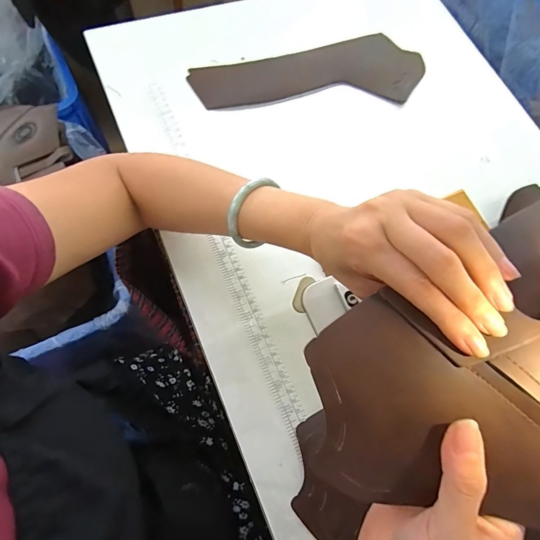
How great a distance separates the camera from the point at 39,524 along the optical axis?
182 mm

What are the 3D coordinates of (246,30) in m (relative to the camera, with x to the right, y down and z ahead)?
(-0.032, -0.319, 0.484)

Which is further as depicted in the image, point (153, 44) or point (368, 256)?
point (153, 44)

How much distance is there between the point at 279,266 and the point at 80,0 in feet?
1.82

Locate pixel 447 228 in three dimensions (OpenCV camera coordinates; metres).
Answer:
(0.091, -0.021, 0.181)

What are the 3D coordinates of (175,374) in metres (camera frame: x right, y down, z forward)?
(-0.138, 0.154, 0.504)

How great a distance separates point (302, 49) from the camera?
497 mm

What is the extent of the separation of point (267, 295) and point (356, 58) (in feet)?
1.18

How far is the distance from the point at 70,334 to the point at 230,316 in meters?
0.29

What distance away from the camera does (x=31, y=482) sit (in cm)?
18.8

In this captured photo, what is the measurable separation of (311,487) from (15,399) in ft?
0.81

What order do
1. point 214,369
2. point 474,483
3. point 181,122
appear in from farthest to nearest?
point 181,122 → point 214,369 → point 474,483

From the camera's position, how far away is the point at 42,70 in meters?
0.75

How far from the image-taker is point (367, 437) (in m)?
0.19

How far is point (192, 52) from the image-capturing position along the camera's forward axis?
1.563 ft

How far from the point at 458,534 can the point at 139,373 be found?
1.449 ft

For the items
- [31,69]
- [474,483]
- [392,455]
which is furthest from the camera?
[31,69]

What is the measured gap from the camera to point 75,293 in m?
0.52

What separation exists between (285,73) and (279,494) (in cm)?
49.9

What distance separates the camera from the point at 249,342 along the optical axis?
358mm

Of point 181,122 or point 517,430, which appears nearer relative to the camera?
point 517,430

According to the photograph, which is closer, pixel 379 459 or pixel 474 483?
pixel 474 483

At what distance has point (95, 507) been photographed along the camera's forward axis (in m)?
0.21
